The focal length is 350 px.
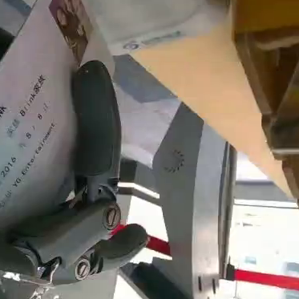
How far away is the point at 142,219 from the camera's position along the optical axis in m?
3.390

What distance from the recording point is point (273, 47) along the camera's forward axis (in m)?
0.113

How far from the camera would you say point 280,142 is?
0.260 feet

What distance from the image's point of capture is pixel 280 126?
0.272 feet

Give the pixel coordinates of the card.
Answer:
(13, 130)
